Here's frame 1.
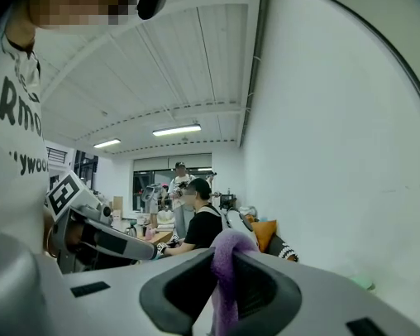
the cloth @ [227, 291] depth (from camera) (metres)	0.07
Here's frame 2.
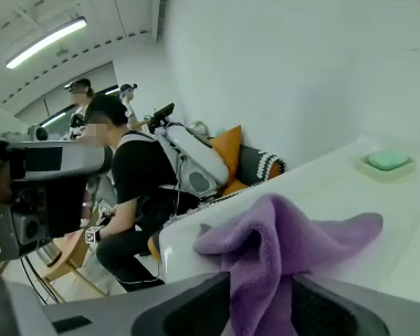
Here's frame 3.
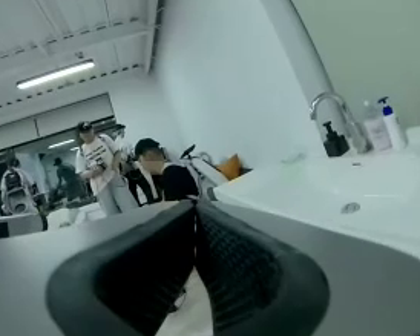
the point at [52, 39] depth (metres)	2.34
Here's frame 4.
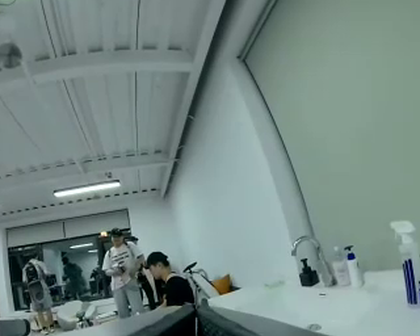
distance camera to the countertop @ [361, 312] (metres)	0.45
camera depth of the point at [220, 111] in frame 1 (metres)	2.48
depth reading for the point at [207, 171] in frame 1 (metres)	4.16
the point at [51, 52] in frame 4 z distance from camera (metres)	1.38
